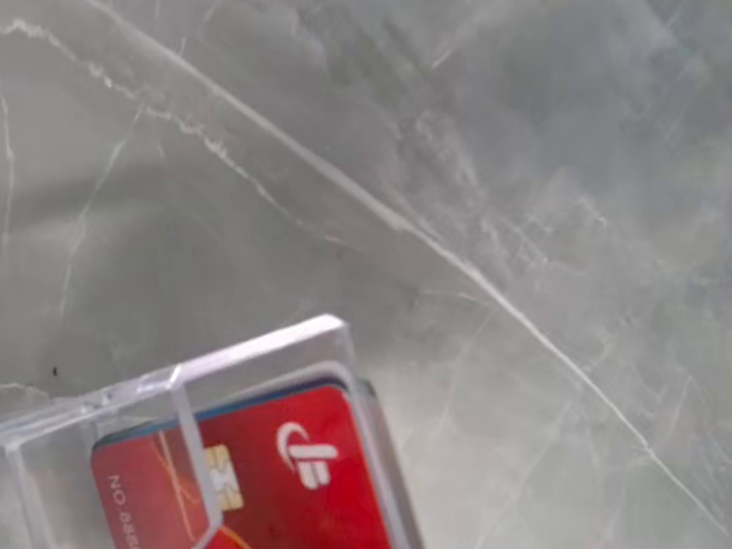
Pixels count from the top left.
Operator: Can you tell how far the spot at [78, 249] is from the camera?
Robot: about 16.7 centimetres
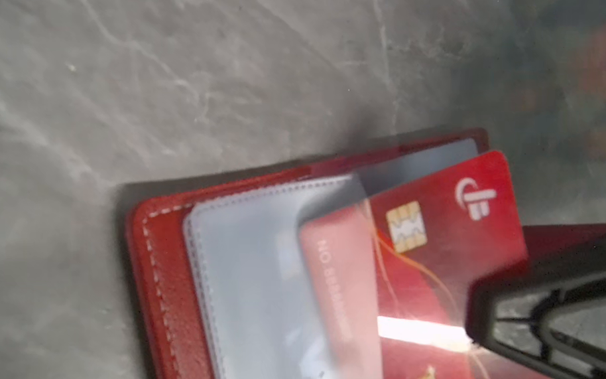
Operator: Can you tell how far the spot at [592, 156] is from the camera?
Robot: about 34.1 centimetres
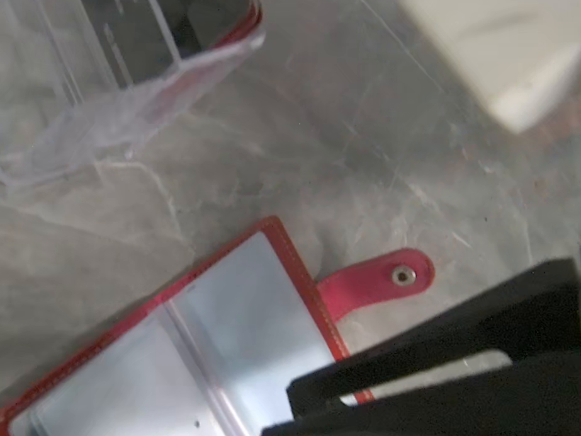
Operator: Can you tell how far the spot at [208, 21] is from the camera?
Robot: about 14.2 centimetres
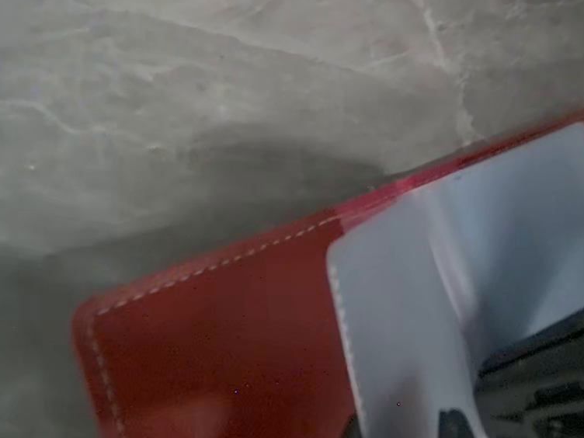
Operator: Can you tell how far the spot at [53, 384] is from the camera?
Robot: about 13.6 centimetres
